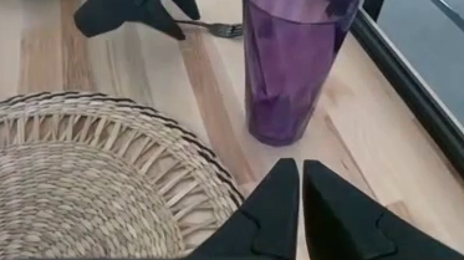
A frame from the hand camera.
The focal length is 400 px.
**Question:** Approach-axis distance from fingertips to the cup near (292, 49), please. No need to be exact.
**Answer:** 20 cm

